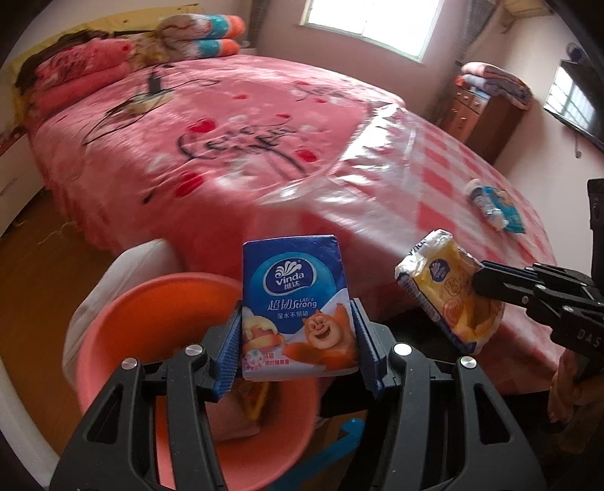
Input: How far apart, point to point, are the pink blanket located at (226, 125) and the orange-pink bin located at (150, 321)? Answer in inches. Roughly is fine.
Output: 18 in
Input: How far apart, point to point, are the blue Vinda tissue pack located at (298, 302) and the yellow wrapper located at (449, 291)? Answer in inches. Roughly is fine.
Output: 4 in
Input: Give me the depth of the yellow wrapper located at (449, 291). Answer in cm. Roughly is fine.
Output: 12 cm
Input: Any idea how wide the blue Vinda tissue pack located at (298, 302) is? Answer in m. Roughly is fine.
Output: 0.05 m
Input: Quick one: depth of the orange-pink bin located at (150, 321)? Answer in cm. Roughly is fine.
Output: 20 cm
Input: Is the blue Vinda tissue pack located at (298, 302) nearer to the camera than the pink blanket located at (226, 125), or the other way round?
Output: the blue Vinda tissue pack
